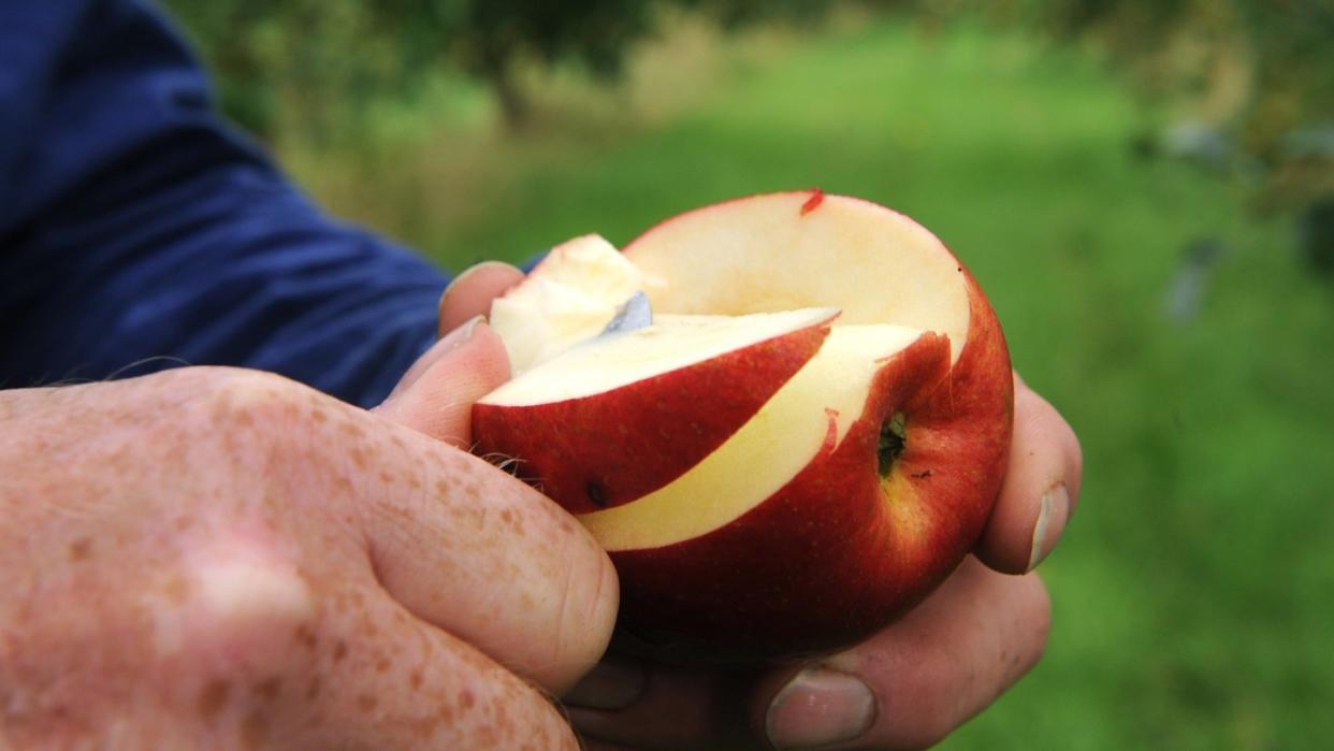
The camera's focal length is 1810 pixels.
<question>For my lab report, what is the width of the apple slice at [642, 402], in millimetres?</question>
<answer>21 mm</answer>
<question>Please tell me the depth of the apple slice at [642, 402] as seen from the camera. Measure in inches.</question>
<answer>9.6 in</answer>
